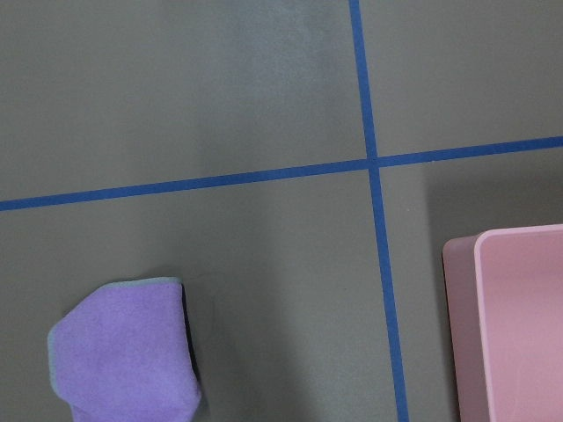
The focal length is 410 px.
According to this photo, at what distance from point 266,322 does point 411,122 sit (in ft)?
0.786

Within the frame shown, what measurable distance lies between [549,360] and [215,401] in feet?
1.030

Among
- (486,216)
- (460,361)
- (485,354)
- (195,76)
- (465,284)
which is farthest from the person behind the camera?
(195,76)

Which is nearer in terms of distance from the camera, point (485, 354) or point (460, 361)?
point (485, 354)

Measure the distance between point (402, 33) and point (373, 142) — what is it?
11.2cm

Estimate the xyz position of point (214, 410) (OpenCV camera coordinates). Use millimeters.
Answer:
(-66, 195, 394)

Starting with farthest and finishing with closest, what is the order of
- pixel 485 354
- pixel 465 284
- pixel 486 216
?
pixel 486 216 → pixel 465 284 → pixel 485 354

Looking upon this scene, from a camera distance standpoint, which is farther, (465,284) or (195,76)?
(195,76)

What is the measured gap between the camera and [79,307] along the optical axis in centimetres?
39.2

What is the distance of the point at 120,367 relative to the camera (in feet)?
1.235

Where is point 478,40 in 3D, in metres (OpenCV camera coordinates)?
(0.190, -0.164, 0.394)

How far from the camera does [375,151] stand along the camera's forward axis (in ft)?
1.299

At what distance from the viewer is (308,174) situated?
39.9 centimetres

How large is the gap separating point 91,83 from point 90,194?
116mm

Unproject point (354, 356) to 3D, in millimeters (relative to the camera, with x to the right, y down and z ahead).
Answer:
(69, 140, 387)

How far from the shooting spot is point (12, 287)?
414 mm

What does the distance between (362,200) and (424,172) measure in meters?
0.065

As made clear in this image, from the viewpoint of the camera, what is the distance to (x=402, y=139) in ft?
1.294

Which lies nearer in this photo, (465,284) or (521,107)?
(465,284)

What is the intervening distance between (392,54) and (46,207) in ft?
1.251

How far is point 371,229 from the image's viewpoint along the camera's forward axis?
0.392 meters

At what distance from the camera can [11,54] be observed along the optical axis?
0.428m

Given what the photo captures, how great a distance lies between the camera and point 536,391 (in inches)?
14.60
